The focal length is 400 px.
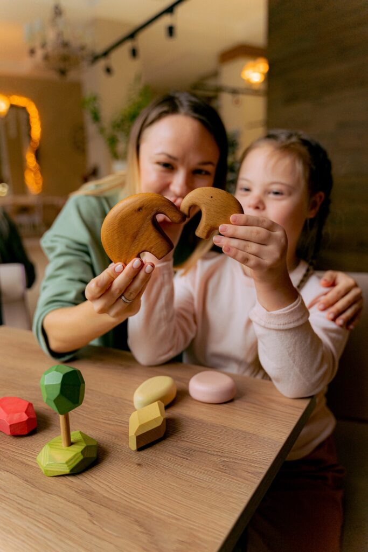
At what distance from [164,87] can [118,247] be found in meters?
6.44

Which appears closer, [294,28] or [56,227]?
[56,227]

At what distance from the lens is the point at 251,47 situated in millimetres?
5164

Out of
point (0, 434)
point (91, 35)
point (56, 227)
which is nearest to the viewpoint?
point (0, 434)

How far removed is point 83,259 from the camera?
84 centimetres

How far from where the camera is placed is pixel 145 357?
2.35 ft

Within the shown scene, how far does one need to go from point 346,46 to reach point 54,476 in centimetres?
102

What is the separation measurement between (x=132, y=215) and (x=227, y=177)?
42 cm

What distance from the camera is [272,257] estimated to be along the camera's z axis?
51 cm

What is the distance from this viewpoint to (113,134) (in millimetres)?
3781

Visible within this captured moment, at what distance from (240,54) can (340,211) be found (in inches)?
183

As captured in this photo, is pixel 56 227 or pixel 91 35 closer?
pixel 56 227

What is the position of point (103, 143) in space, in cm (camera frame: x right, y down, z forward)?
(-94, -155, 463)

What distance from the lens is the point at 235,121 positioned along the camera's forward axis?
18.0 ft

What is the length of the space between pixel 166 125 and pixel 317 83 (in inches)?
45.5

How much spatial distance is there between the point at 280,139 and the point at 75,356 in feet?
1.96

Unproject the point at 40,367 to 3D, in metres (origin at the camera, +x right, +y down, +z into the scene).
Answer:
(-0.26, 0.17, 0.72)

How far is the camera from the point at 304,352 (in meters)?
0.61

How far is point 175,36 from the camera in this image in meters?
4.83

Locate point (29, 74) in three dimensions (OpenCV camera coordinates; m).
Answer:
(-2.41, -3.16, 6.20)

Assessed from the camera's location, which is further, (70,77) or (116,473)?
(70,77)

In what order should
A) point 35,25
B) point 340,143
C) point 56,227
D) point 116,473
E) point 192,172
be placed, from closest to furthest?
1. point 116,473
2. point 192,172
3. point 56,227
4. point 340,143
5. point 35,25

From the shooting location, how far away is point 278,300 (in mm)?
569
